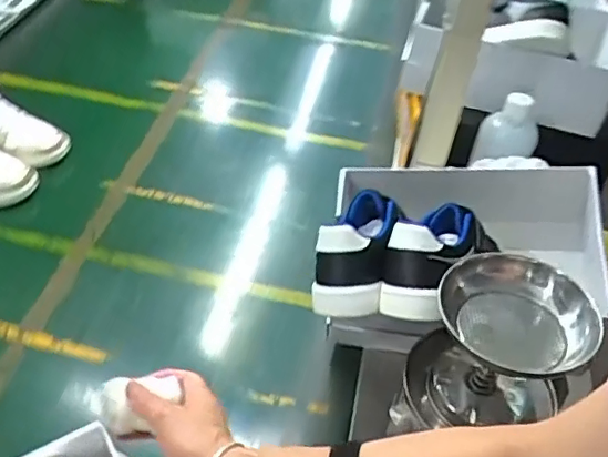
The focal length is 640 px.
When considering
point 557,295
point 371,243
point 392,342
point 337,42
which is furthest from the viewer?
point 337,42

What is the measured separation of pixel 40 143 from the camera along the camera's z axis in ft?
3.294

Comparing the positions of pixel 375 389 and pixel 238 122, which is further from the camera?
pixel 238 122

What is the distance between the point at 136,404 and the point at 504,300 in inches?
12.89

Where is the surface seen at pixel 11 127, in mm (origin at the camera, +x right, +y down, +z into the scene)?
(-454, -157, 990)

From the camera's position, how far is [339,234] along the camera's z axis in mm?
608

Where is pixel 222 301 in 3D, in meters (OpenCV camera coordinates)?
(-0.114, 0.101, 0.891)

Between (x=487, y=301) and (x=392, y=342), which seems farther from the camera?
(x=392, y=342)

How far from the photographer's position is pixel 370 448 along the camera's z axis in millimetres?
444

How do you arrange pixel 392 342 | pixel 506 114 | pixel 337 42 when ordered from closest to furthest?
pixel 392 342 < pixel 506 114 < pixel 337 42

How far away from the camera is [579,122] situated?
106.7 cm

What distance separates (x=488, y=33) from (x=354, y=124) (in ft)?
1.237

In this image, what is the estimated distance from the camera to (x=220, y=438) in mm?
469

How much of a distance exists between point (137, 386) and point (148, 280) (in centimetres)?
38.3

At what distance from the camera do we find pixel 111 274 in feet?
2.928

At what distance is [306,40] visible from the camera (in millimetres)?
1701

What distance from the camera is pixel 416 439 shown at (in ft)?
1.449

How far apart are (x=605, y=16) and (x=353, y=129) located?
491 mm

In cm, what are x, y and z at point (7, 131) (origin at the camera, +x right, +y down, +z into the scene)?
(-46.0, -15.0, 98.8)

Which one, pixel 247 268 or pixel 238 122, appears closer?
pixel 247 268

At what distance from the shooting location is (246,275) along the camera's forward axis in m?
0.915

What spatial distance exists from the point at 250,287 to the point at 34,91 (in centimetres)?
70.8

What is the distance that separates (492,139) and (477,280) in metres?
0.441
